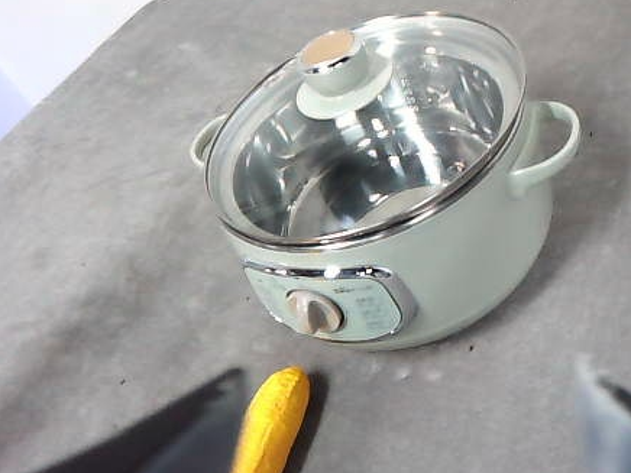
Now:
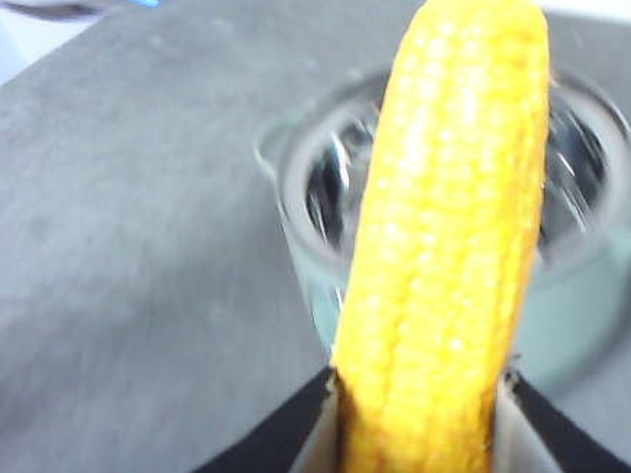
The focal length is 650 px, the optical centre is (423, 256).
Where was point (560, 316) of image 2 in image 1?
[467, 252]
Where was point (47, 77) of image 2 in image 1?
[39, 125]
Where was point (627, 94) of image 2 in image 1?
[561, 39]
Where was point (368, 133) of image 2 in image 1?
[291, 118]
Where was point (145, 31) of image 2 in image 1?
[122, 66]
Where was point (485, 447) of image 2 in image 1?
moved
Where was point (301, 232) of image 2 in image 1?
[230, 216]
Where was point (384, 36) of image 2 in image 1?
[334, 29]
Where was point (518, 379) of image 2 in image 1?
on the gripper
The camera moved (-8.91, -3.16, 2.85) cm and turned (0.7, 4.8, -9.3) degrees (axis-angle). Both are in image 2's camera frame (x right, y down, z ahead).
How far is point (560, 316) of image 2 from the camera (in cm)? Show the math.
In image 1: (467, 252)
Lens distortion: small
Corrected for the turn = (467, 252) rotated by (-0.7, -4.8, 9.3) degrees = (412, 263)
Disparity in x = 412 − 560 = -148 px
Pixels from centre = 412 − 423 = -11 px
Depth = (focal length × move right − pixels from centre × move ahead) / disparity = (650 × (-8.91) − (-11) × 2.85) / (-148) = (-5791.5 − (-31.35)) / (-148) = -5760.15 / (-148) = 38.9 cm
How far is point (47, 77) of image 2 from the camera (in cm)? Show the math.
In image 1: (39, 125)
Lens distortion: small
Corrected for the turn = (39, 125) rotated by (-0.7, -4.8, 9.3) degrees = (-9, 58)
Disparity in x = -9 − 47 = -56 px
Pixels from centre = -9 − 423 = -432 px
Depth = (focal length × move right − pixels from centre × move ahead) / disparity = (650 × (-8.91) − (-432) × 2.85) / (-56) = (-5791.5 − (-1231.2)) / (-56) = -4560.3 / (-56) = 81.4 cm
